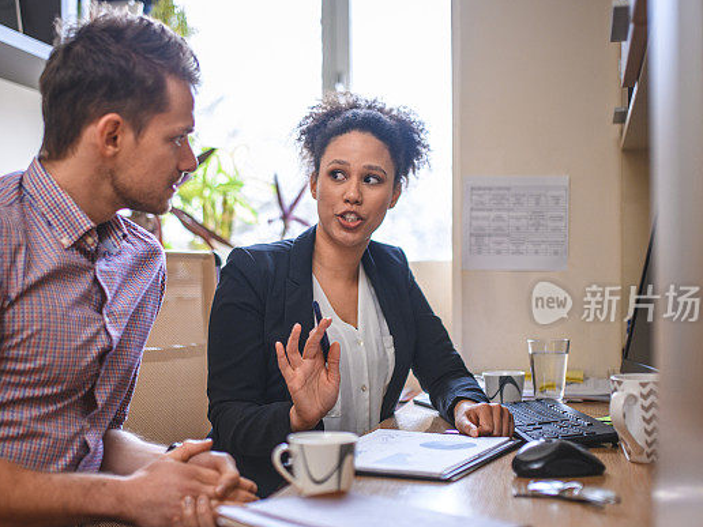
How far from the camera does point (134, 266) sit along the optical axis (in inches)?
55.3

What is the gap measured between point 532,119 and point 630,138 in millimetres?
345

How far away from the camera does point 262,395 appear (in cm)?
162

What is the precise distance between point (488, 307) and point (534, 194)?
36 centimetres

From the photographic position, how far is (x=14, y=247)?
3.71 feet

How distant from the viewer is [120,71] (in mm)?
1351

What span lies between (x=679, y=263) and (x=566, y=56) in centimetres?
216

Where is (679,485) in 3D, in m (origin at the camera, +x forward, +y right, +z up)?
(0.51, 0.20, -0.13)

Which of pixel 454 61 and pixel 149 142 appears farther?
pixel 454 61

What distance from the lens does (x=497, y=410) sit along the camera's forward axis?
144 centimetres

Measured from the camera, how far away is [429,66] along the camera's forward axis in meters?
3.24

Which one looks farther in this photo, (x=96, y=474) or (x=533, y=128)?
(x=533, y=128)

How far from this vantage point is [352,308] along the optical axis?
1.88 meters

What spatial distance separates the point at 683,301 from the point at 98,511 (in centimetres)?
76

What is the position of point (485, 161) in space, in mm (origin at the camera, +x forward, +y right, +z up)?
(2558, 396, 302)

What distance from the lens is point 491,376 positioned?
187 cm

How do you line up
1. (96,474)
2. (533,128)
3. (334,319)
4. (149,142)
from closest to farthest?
(96,474)
(149,142)
(334,319)
(533,128)

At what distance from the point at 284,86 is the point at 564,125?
129 centimetres

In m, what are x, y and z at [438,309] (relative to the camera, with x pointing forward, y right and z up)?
(2.85, 0.29, -0.16)

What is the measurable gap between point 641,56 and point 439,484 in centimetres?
87

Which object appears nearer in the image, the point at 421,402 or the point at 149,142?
the point at 149,142

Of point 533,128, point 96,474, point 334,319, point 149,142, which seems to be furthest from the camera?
point 533,128

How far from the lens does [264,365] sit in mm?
1638
